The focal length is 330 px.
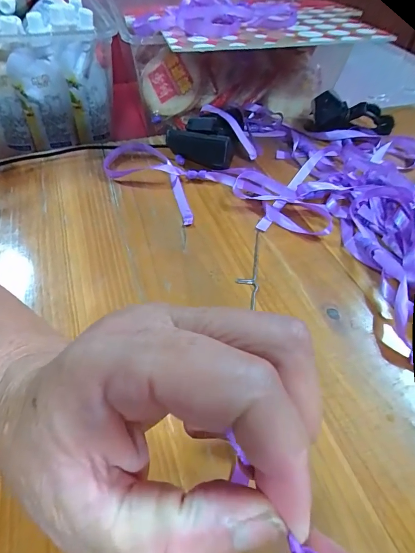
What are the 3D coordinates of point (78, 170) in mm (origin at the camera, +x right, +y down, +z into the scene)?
(-137, -113, 354)

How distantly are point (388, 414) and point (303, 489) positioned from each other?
0.469 ft

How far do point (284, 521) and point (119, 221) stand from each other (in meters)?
0.266

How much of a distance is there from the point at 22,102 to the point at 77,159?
0.105m

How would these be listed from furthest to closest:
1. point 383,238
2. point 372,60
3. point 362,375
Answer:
1. point 372,60
2. point 383,238
3. point 362,375

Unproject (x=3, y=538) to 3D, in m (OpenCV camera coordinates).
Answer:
(-0.096, 0.124, 0.157)

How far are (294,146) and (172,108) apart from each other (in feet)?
0.547

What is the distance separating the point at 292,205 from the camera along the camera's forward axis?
1.056 ft

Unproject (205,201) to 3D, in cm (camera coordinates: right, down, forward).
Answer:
(-0.2, -7.3, 32.7)

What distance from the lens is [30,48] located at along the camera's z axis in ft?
1.225

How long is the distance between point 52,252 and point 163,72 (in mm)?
287

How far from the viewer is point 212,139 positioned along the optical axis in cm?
33.6

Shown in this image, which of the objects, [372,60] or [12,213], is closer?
[12,213]

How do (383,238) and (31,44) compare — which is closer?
(383,238)

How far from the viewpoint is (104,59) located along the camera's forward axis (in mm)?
415

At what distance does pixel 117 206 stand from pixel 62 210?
5.0 centimetres

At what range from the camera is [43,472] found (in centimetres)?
9.3

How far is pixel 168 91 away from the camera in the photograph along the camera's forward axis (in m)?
0.421

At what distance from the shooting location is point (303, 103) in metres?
0.477

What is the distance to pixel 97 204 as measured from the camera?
0.315 meters

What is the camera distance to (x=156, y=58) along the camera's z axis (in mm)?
417

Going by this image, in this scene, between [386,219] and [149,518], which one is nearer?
[149,518]

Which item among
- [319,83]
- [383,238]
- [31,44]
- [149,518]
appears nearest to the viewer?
[149,518]
